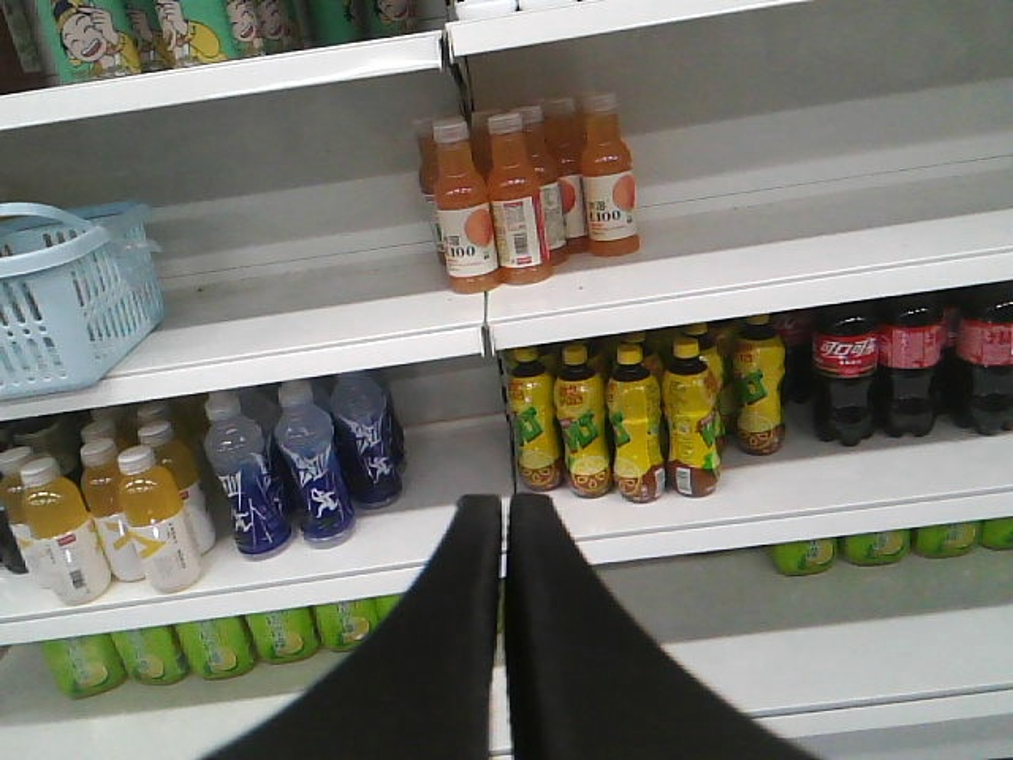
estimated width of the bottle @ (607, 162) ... 0.058 m
